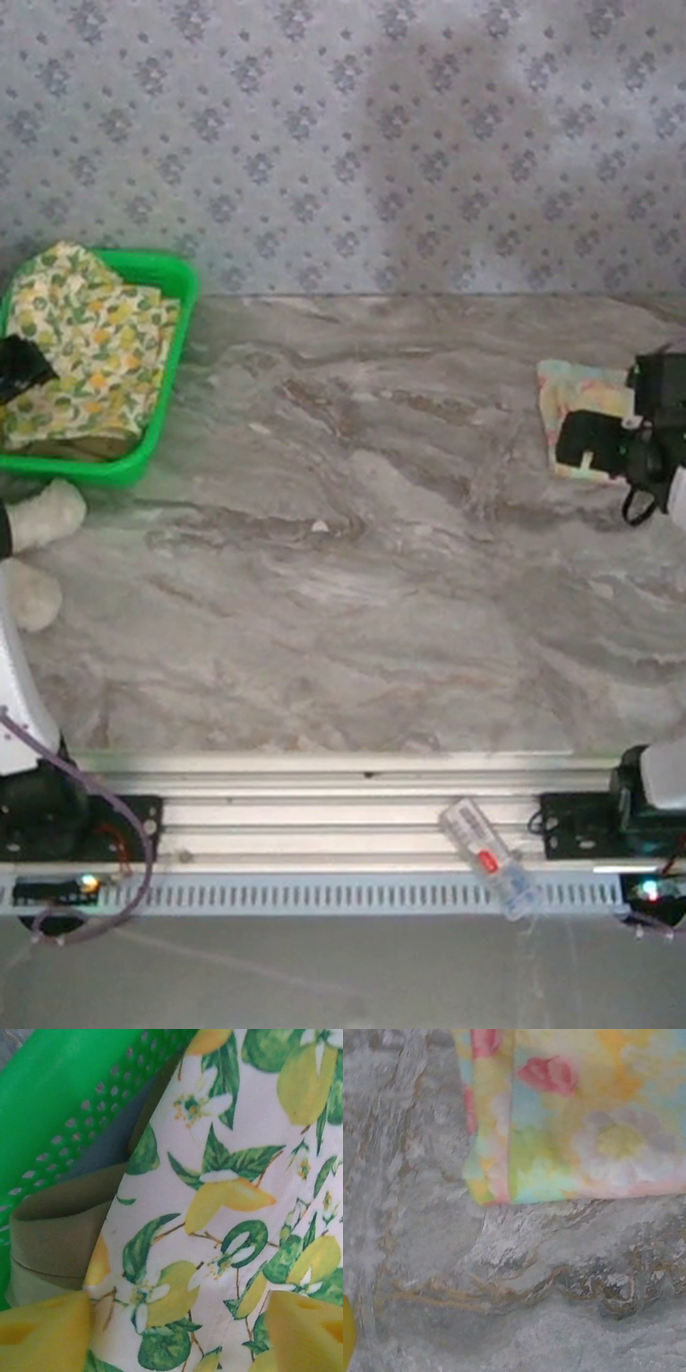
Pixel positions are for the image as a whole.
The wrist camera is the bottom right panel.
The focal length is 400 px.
From the wrist cam's point of view, where is the folded pastel skirt at (650, 1066) relative to the gripper's aim, horizontally and vertically? No need to be exact.
6 cm right and 2 cm up.
By how much should the gripper move forward to bring its tips level with the folded pastel skirt at (650, 1066)? No need to be exact.
15 cm more.
